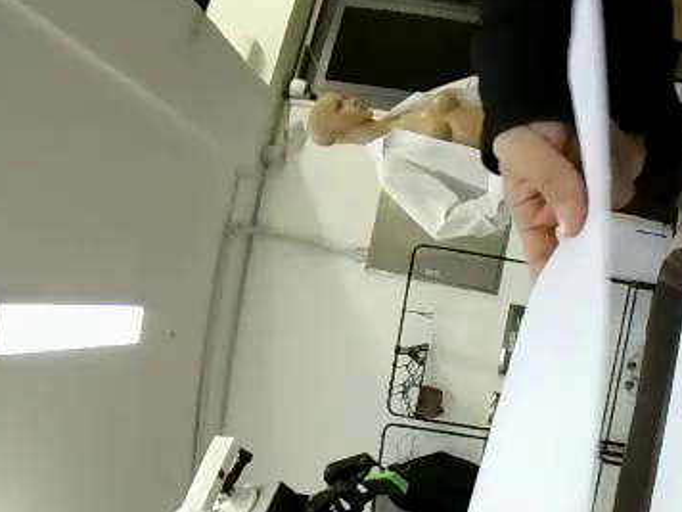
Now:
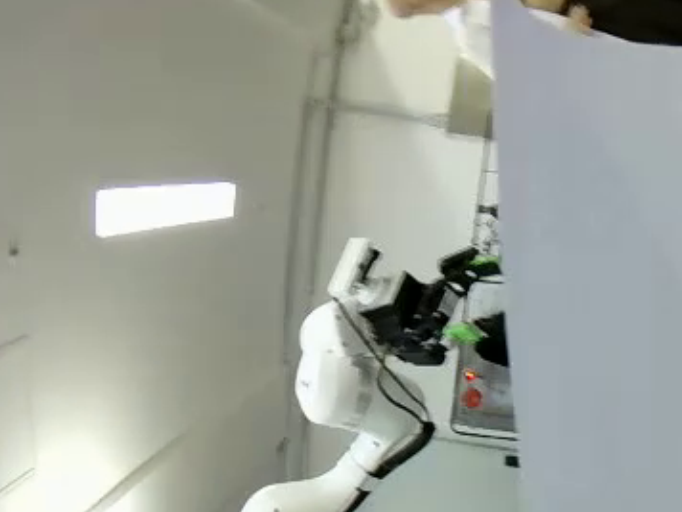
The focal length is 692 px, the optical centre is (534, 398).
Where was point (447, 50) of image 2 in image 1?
[370, 181]
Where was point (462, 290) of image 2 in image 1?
[353, 510]
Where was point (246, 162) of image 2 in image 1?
[156, 286]
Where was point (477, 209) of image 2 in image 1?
[396, 351]
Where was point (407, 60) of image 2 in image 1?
[330, 189]
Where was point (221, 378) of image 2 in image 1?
out of view
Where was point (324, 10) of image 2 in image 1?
[250, 130]
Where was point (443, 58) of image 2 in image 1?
[367, 188]
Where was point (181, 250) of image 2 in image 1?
[82, 376]
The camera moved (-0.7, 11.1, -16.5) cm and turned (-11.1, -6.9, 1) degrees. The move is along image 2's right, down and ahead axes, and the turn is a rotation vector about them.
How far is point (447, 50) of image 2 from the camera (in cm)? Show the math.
Match in image 1: (370, 181)
Lens distortion: too large to triangulate
Estimated depth ≈ 415.6 cm
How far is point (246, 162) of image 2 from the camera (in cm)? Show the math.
Match in image 1: (156, 286)
Lens distortion: too large to triangulate
Estimated depth ≈ 331.8 cm
